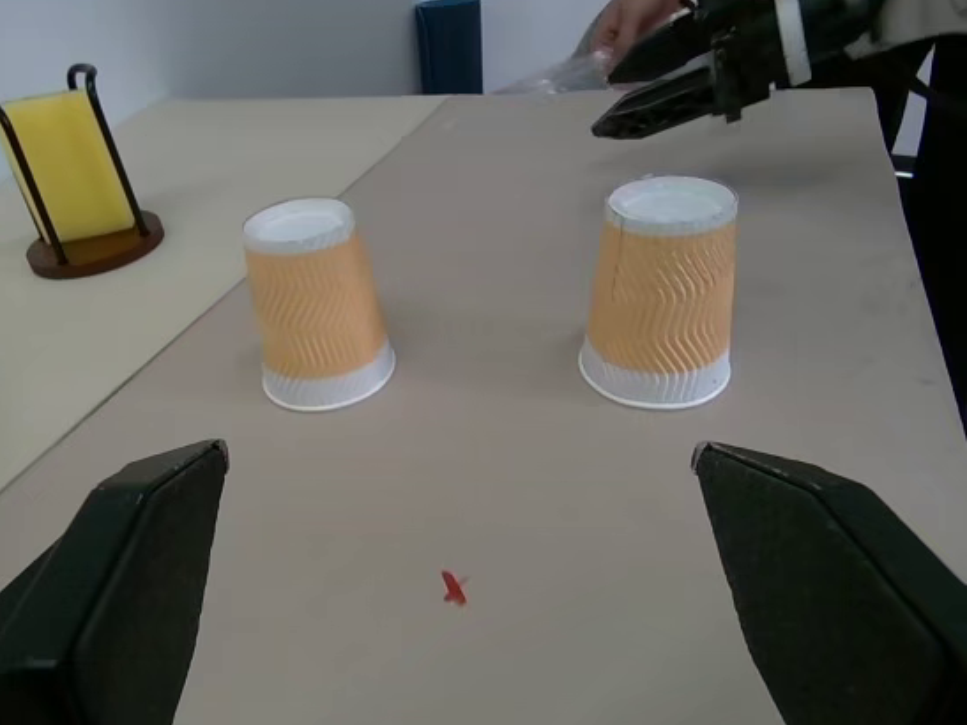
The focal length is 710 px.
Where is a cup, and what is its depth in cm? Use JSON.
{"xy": [658, 331], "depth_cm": 29.4}
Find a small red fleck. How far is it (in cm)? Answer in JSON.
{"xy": [455, 586], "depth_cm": 24.8}
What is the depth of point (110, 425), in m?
0.353
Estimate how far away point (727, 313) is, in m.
0.299
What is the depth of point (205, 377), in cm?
37.7
